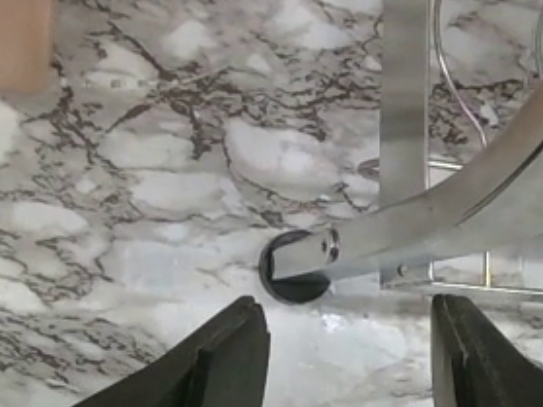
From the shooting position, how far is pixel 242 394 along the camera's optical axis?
121mm

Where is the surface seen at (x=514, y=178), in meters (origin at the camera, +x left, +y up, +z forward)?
(-0.036, 0.004, 0.110)

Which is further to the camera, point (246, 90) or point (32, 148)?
point (246, 90)

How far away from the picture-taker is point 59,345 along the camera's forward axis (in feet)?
0.748

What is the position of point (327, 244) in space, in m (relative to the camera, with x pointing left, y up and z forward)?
(-0.014, -0.010, 0.188)

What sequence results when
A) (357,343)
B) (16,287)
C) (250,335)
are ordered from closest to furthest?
(250,335) → (16,287) → (357,343)

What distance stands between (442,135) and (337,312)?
0.075 m

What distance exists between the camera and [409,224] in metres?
0.140

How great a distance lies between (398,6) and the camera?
25.3cm

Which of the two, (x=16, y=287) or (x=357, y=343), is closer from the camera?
(x=16, y=287)

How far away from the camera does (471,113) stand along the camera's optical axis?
0.275 metres

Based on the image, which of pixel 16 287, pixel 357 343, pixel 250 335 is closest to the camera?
pixel 250 335

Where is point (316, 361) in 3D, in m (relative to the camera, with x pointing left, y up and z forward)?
(-0.015, -0.051, 0.247)

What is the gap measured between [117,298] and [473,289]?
0.389 feet

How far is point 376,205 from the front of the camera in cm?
26.0

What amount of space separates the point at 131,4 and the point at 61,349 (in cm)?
10.7

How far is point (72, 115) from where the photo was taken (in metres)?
0.238

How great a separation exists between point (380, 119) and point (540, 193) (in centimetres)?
14.8

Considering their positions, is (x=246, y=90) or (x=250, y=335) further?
(x=246, y=90)

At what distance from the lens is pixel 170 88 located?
0.248 metres

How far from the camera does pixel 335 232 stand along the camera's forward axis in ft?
0.606

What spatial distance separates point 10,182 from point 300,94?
0.307ft

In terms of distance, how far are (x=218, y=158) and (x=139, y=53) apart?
0.041 meters
